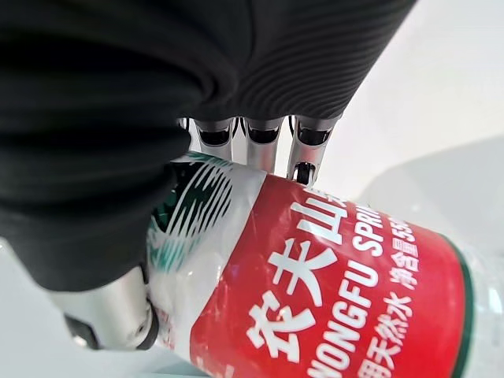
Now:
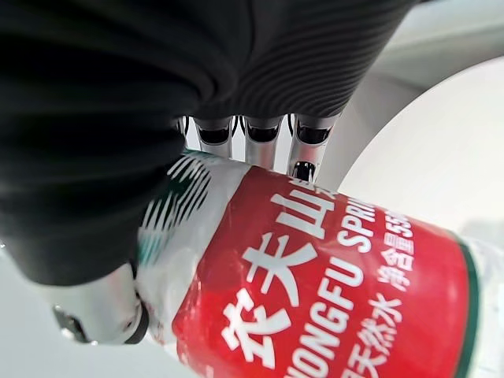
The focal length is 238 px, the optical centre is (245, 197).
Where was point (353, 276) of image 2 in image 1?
moved
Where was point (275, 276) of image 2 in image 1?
moved
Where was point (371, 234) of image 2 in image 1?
moved
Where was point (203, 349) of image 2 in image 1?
moved
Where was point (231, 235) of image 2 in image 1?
moved
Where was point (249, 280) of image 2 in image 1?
moved
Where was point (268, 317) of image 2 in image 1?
moved
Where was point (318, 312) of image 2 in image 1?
moved
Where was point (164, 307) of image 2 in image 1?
moved
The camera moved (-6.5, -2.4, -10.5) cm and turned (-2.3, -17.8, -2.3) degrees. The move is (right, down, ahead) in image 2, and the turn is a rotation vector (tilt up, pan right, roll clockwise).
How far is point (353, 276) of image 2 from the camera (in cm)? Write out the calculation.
Match in image 1: it moved, so can't triangulate
Estimated depth ~ 7.1 cm
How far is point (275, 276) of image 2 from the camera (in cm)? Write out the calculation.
Match in image 1: it moved, so can't triangulate
Estimated depth ~ 7.3 cm
